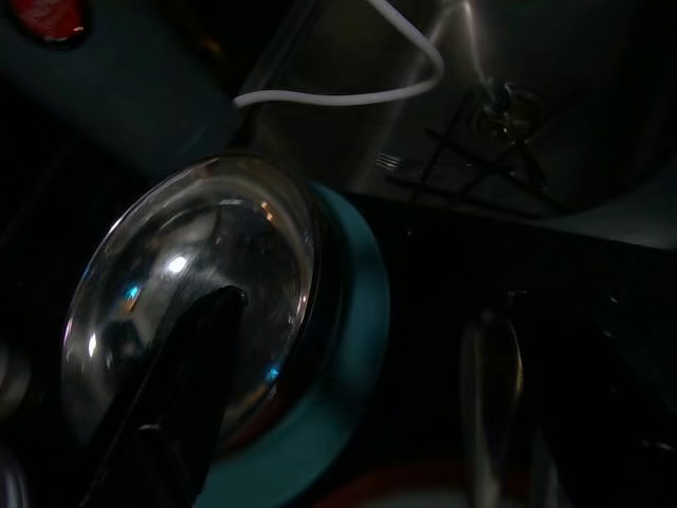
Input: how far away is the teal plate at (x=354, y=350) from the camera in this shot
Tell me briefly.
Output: Estimated at 0.190 m.
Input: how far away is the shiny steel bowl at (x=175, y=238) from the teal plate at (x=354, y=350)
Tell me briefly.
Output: My estimate is 0.119 m.
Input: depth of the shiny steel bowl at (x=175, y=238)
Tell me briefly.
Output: 0.237 m.
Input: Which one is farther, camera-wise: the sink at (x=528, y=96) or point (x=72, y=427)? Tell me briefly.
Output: The more distant is the sink at (x=528, y=96).
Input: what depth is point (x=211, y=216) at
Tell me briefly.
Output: It's 0.236 m away.
